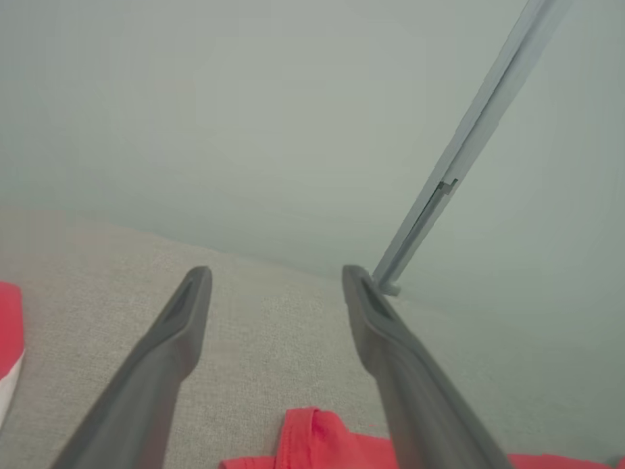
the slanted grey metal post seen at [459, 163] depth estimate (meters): 0.683
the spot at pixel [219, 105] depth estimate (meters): 0.547
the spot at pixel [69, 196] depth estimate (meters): 0.566
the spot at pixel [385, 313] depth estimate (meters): 0.086
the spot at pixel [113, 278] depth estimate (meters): 0.274
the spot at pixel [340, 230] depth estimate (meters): 0.699
